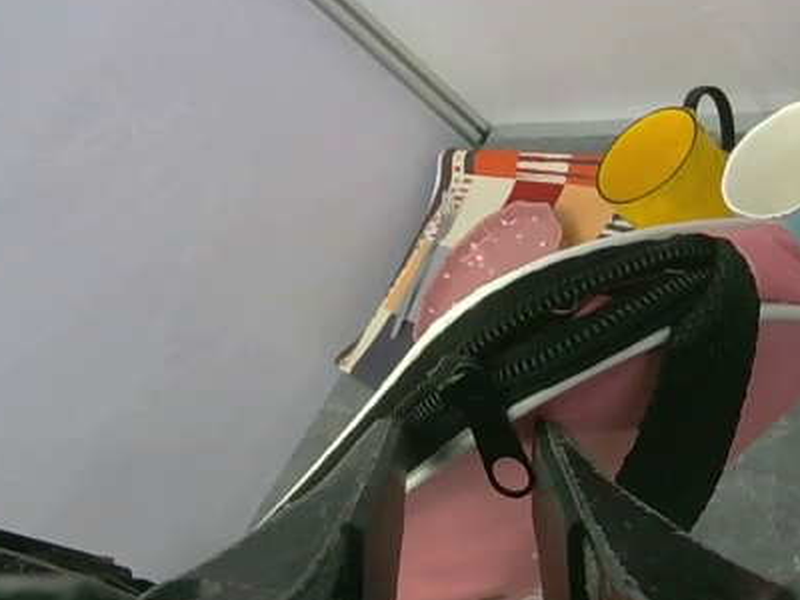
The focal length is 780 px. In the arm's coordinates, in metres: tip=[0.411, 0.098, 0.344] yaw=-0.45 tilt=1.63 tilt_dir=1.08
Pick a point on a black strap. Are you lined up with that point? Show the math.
Black strap: pixel (673, 467)
Going straight down, the gripper lands at: (470, 437)
Error right in the image ≈ 0.024 m
Error up in the image ≈ -0.001 m
Image right, in the arm's axes = (cos(yaw), sin(yaw)) = (cos(-0.45), sin(-0.45)) = (0.900, -0.435)
Image up, in the arm's axes = (-sin(yaw), cos(yaw)) = (0.435, 0.900)
Move = error right * image right + error up * image up = 0.024 * (0.900, -0.435) + (-0.001) * (0.435, 0.900) = (0.021, -0.011) m
Goal = tip + move = (0.411, 0.098) + (0.021, -0.011) = (0.432, 0.087) m
Distance to move = sqrt(0.021^2 + (-0.011)^2) = 0.024 m
Lined up (within 0.02 m)? 0.024 >= 0.02, so no
